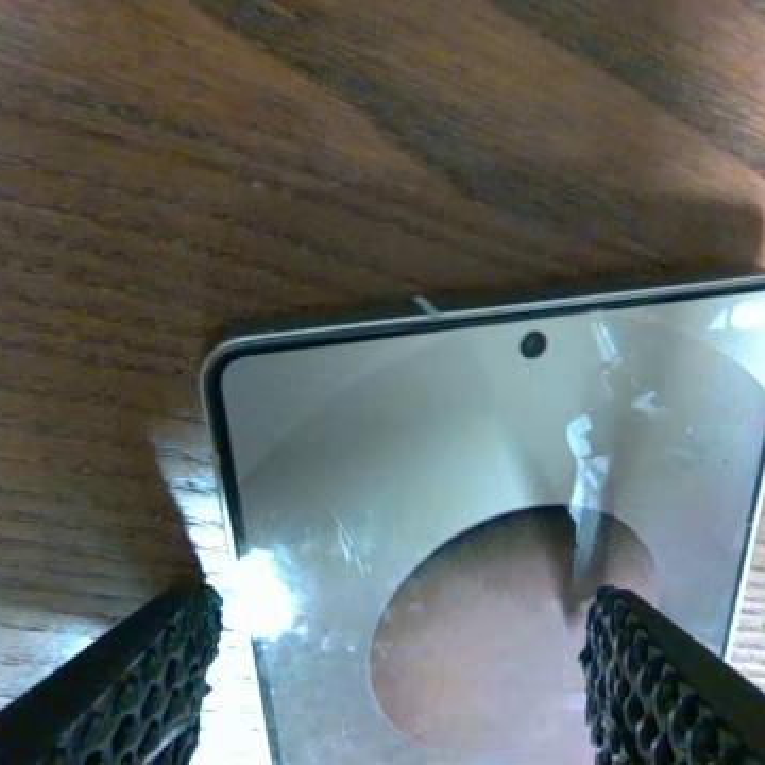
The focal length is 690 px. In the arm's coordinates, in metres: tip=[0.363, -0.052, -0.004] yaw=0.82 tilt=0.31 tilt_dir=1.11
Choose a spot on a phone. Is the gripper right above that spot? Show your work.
Phone: at (494, 457)
Going straight down, the gripper lands at: (387, 615)
Offset right in the image ~ 0.014 m
Offset up in the image ~ 0.025 m
Image right, in the arm's axes = (cos(yaw), sin(yaw)) = (cos(0.82), sin(0.82)) = (0.682, 0.731)
Image up, in the arm's axes = (-sin(yaw), cos(yaw)) = (-0.731, 0.682)
Move = offset right * image right + offset up * image up = 0.014 * (0.682, 0.731) + 0.025 * (-0.731, 0.682) = (-0.009, 0.027) m
Target = tip + move = (0.363, -0.052) + (-0.009, 0.027) = (0.354, -0.025) m
Length of the move = sqrt((-0.009)**2 + 0.027**2) = 0.028 m
Lined up (within 0.02 m)? 0.028 >= 0.02, so no
